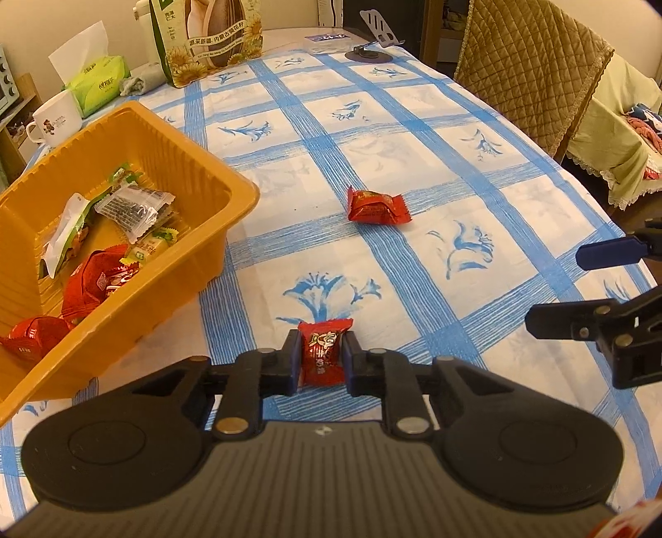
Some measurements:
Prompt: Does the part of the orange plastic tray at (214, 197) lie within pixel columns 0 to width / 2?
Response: yes

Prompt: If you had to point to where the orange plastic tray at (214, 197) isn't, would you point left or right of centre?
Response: right

